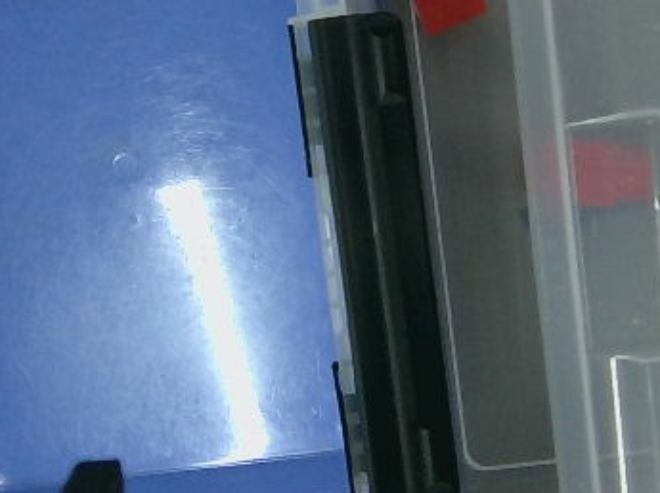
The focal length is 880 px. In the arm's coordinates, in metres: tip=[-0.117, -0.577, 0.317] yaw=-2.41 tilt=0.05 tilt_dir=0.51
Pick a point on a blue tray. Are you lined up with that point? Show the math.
Blue tray: pixel (69, 98)
Spot straight below the gripper: (387, 276)
Offset right in the image ≈ -0.167 m
Offset up in the image ≈ 0.056 m
Image right, in the arm's axes = (cos(yaw), sin(yaw)) = (cos(-2.41), sin(-2.41)) = (-0.744, -0.668)
Image up, in the arm's axes = (-sin(yaw), cos(yaw)) = (0.668, -0.744)
Move = offset right * image right + offset up * image up = -0.167 * (-0.744, -0.668) + 0.056 * (0.668, -0.744) = (0.162, 0.070) m
New position = tip + move = (-0.117, -0.577) + (0.162, 0.070) = (0.045, -0.507) m
Length of the move = sqrt(0.162^2 + 0.070^2) = 0.176 m
Lined up (within 0.02 m)? 0.176 >= 0.02, so no
